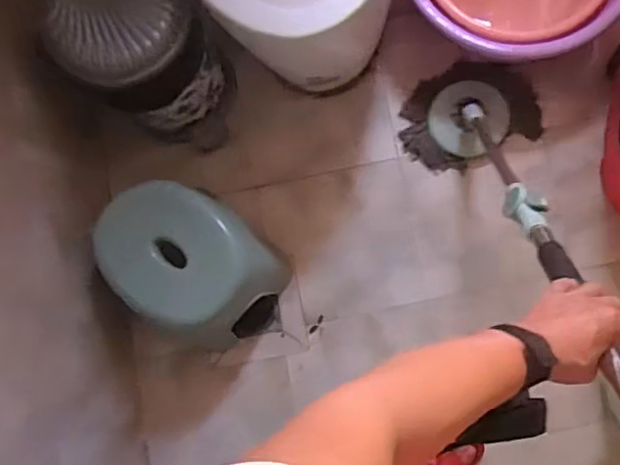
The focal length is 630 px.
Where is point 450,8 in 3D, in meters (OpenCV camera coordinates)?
(0.260, -0.404, 1.147)

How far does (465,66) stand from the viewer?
1241mm

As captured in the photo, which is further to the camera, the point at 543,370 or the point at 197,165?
the point at 197,165

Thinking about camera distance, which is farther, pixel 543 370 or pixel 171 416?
pixel 171 416

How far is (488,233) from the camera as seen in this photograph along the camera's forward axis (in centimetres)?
121.3

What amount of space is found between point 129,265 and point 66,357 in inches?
7.07

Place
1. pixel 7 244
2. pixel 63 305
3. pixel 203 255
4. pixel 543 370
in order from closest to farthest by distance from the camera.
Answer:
1. pixel 543 370
2. pixel 7 244
3. pixel 63 305
4. pixel 203 255

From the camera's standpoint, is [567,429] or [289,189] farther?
[289,189]

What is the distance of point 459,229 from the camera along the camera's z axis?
4.024 feet

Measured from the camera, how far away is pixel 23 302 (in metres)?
0.930

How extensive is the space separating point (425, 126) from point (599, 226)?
0.400m

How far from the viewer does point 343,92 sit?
1.294 m

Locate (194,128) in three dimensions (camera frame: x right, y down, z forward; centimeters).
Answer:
(-20.9, -19.3, 126.1)

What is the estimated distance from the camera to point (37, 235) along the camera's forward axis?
3.210ft

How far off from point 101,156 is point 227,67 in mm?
308

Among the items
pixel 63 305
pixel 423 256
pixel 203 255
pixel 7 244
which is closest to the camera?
pixel 7 244

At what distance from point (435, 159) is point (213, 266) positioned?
479 millimetres

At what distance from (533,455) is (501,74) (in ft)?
2.440

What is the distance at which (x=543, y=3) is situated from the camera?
1.212 metres

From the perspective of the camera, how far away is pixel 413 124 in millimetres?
1262

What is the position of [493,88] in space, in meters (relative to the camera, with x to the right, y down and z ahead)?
(0.364, -0.281, 1.215)

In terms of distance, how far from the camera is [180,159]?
1.278 m

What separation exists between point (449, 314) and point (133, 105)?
0.691 m
